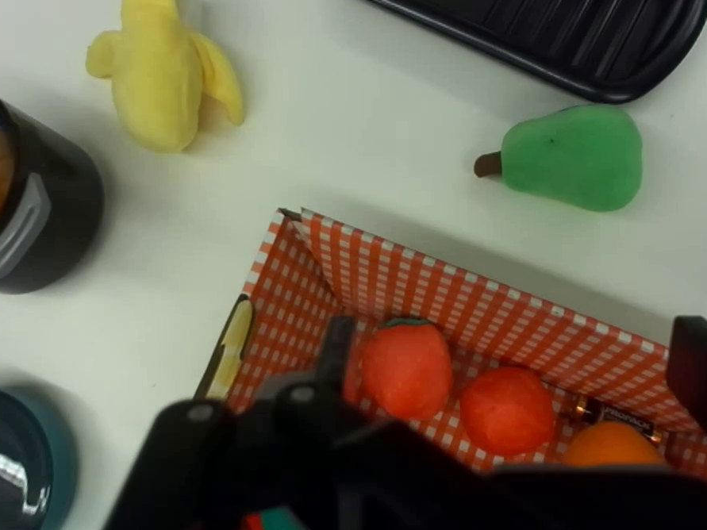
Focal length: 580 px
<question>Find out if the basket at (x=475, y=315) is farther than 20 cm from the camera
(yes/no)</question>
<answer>Yes</answer>
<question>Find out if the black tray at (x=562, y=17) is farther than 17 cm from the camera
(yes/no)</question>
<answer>Yes</answer>
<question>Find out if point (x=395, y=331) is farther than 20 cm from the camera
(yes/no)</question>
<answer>Yes</answer>
